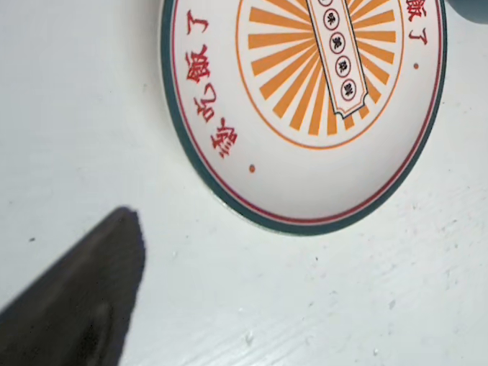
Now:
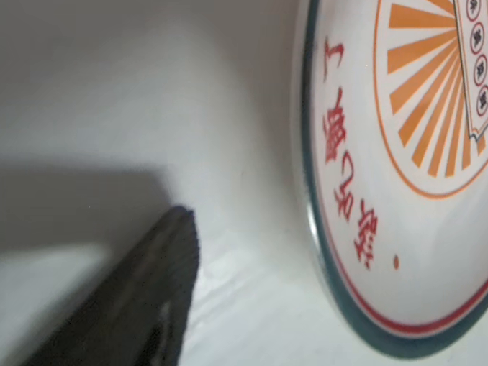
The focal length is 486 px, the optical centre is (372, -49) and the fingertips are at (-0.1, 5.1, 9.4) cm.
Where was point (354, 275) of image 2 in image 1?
[207, 152]
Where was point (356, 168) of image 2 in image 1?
[218, 96]
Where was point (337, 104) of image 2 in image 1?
[201, 53]
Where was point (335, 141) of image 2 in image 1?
[199, 73]
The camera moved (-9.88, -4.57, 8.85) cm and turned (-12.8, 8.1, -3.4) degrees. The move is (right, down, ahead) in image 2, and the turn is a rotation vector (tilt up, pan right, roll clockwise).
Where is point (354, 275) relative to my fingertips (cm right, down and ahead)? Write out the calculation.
In image 1: (207, 152)
Lens distortion: small
Corrected for the turn = (207, 152) rotated by (12.8, -8.1, 3.4) degrees = (131, 30)
Disparity in y = 30 − 275 = -245 px
Pixels from centre = 30 − (-49) = 79 px
Depth = (focal length × move down − pixels from centre × move ahead) ÷ disparity = (486 × (-4.57) − 79 × 8.85) ÷ (-245) = (-2221.02 − 699.15) ÷ (-245) = -2920.17 ÷ (-245) = 11.9 cm
Right of the camera ≈ -0.4 cm
Down from the camera ≈ 7.4 cm
Offset = (right, down, depth) − fingertips = (-0.4, 7.4, 11.9) − (-0.1, 5.1, 9.4) = (-0.3, 2.3, 2.5) cm
If I closed now, would that point be between the fingertips? no
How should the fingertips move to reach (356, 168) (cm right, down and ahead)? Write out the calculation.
In image 1: (218, 96)
Lens distortion: small
Corrected for the turn = (218, 96) rotated by (12.8, -8.1, 3.4) degrees = (141, -23)
Disparity in x = 141 − 356 = -215 px
Pixels from centre = 141 − 372 = -231 px
Depth = (focal length × move right − pixels from centre × move ahead) ÷ disparity = (486 × (-9.88) − (-231) × 8.85) ÷ (-215) = (-4801.68 − (-2044.35)) ÷ (-215) = -2757.33 ÷ (-215) = 12.8 cm
Right of the camera ≈ -0.4 cm
Down from the camera ≈ 5.4 cm
Offset = (right, down, depth) − fingertips = (-0.4, 5.4, 12.8) − (-0.1, 5.1, 9.4) = (-0.3, 0.3, 3.4) cm
If I closed now, would that point be between the fingertips? no
